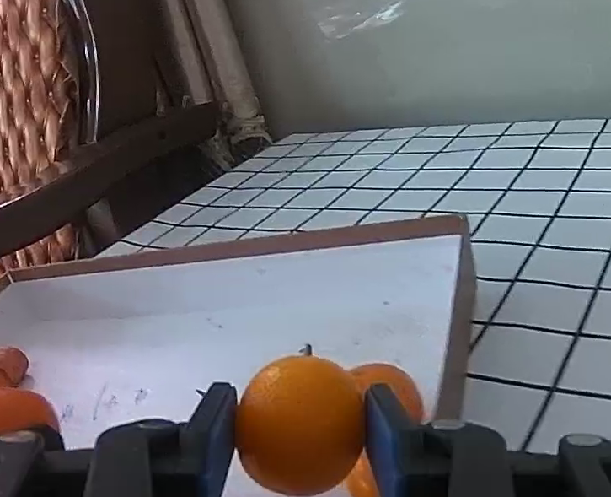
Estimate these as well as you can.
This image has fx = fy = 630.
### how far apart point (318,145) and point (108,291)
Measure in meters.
0.343

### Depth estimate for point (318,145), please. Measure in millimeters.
686

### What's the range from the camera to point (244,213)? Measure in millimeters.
551

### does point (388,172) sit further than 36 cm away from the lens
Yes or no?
yes

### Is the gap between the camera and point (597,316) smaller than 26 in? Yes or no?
yes

